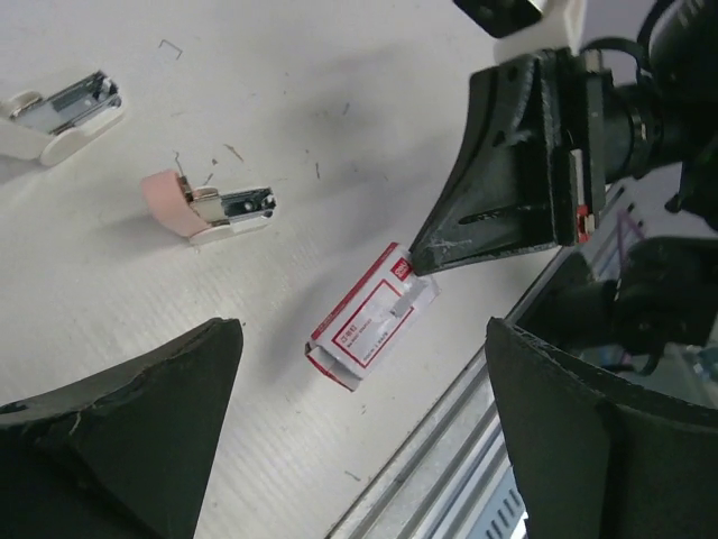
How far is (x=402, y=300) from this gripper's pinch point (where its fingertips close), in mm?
90

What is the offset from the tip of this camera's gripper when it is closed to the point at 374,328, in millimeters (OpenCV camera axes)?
(8, 11, 83)

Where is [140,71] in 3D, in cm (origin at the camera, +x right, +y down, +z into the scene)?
(-13.5, -12.5, 26.9)

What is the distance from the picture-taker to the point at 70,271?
0.224 meters

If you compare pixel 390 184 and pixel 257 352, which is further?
pixel 390 184

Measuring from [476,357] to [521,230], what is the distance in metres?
0.168

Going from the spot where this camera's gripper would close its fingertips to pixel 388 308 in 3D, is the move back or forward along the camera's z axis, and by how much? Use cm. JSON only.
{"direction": "forward", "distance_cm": 8.5}

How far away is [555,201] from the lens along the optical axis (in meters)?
0.230

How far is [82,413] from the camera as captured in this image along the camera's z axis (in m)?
0.070

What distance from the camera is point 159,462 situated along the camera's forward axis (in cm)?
9.4

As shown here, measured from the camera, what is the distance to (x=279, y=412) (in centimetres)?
26.9

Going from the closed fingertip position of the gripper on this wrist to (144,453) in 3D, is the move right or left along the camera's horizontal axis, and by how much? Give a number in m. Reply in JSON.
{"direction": "left", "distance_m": 0.043}

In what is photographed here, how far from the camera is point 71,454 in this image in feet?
0.217

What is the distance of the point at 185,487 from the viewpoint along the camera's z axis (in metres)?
0.107

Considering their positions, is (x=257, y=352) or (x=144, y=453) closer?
(x=144, y=453)

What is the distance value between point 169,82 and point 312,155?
4.14 inches

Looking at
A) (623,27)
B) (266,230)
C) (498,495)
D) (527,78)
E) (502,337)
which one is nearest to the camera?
(502,337)

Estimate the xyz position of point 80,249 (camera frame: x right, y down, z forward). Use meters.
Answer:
(-0.147, -0.013, 0.229)

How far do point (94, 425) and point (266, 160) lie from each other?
0.257m

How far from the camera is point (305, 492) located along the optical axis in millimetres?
266

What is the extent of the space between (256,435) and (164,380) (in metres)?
0.178

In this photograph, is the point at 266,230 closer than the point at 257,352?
No

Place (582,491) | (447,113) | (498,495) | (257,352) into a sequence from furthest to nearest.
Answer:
(447,113)
(498,495)
(257,352)
(582,491)

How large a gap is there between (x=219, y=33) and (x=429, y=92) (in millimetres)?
205

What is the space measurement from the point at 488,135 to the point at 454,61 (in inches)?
11.08

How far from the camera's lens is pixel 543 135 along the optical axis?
0.724ft

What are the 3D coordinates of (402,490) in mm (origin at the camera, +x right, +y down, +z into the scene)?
(30, 152, 307)
